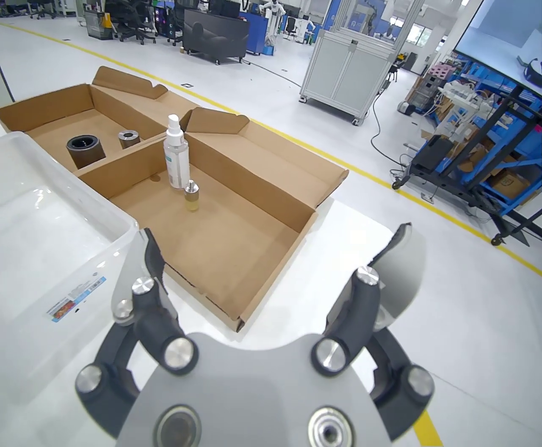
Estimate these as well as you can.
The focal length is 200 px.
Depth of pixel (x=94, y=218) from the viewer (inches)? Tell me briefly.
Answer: Looks like 12.2 inches.
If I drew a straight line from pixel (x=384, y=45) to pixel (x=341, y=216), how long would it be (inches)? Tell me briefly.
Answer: Roughly 107.4 inches in a straight line.
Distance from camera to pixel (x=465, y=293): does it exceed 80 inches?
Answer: nope
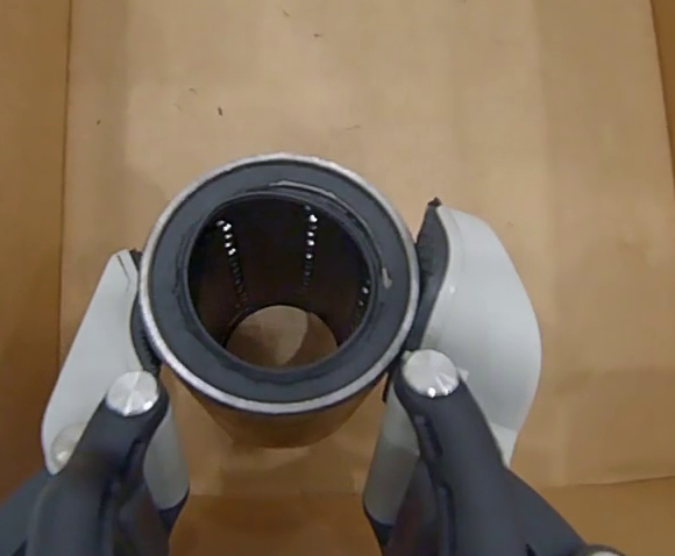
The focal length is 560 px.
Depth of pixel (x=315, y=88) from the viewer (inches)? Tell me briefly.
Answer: Looks like 7.1 inches.
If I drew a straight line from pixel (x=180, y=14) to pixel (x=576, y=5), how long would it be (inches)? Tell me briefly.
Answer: Roughly 5.4 inches in a straight line.
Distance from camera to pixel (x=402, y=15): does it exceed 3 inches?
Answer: yep
